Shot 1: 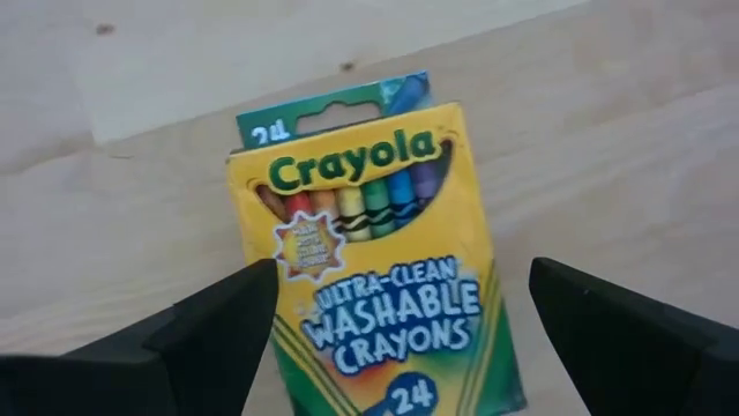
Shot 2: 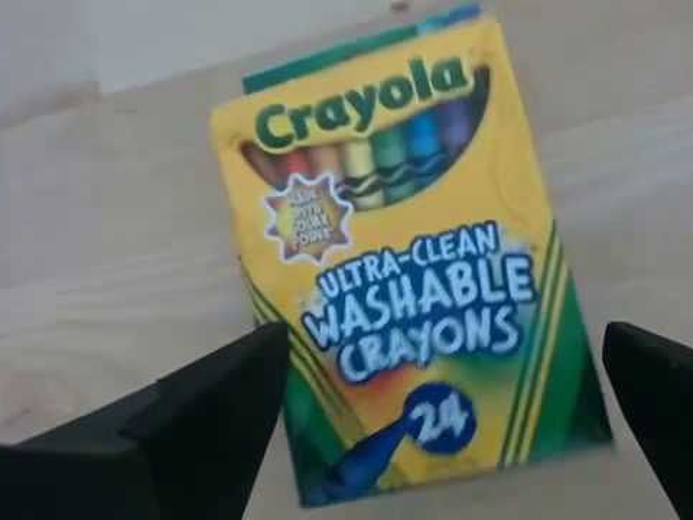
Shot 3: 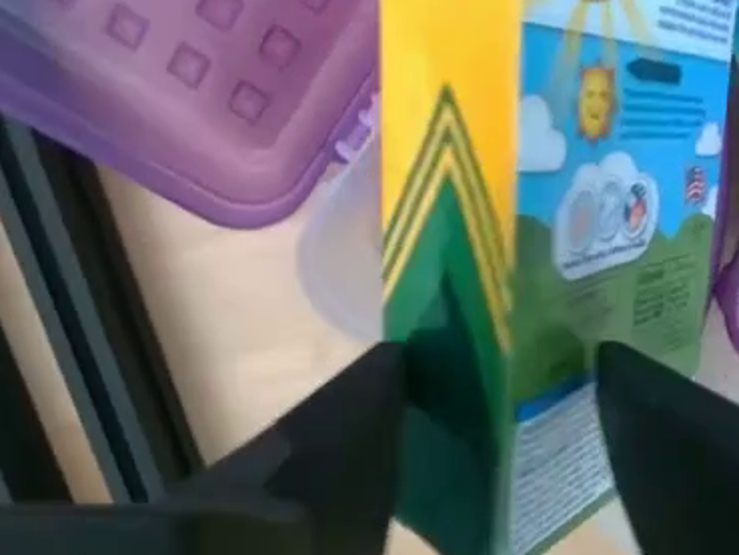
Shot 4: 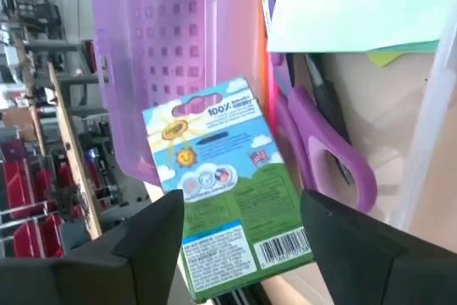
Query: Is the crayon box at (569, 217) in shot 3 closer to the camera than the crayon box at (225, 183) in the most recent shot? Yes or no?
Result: Yes
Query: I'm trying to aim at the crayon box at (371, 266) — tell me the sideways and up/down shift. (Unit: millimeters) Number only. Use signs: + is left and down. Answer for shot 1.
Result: 10, -3
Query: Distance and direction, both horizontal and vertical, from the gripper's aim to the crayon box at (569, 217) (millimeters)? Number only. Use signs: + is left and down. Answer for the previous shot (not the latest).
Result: -8, -30
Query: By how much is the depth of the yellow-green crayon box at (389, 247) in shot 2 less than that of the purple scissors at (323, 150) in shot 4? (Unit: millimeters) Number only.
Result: 40
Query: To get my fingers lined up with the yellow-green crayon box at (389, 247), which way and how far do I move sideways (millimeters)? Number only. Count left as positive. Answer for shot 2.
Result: 14
